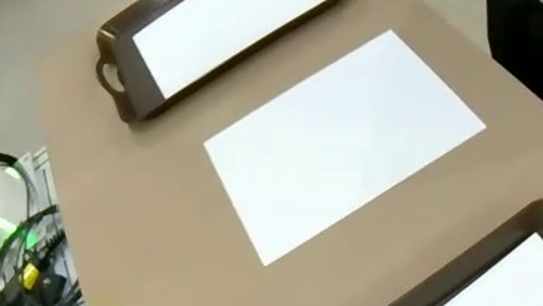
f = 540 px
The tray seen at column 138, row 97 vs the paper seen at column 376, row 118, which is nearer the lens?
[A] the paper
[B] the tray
A
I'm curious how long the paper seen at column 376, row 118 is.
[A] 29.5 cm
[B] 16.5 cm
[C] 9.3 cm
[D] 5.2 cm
A
